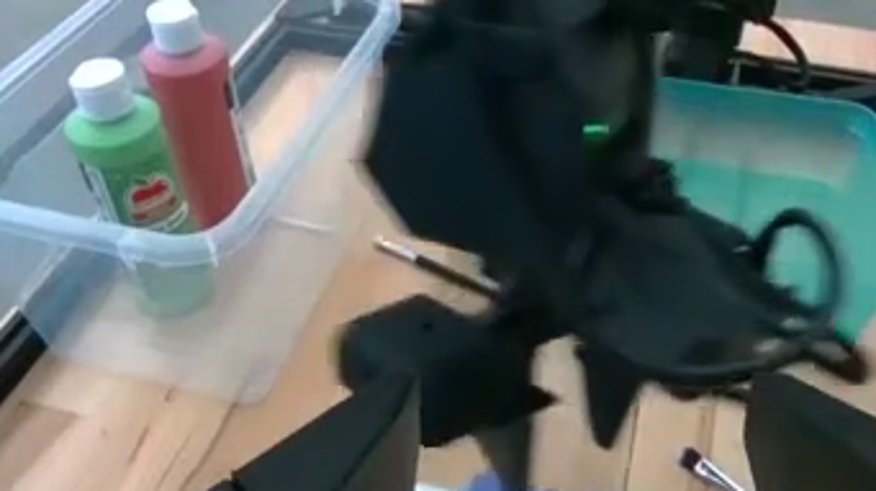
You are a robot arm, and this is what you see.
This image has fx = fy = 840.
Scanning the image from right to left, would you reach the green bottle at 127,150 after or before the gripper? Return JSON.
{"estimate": "after"}
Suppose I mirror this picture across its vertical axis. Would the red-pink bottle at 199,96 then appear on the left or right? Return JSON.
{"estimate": "right"}
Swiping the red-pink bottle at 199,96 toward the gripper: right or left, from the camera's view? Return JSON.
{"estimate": "right"}
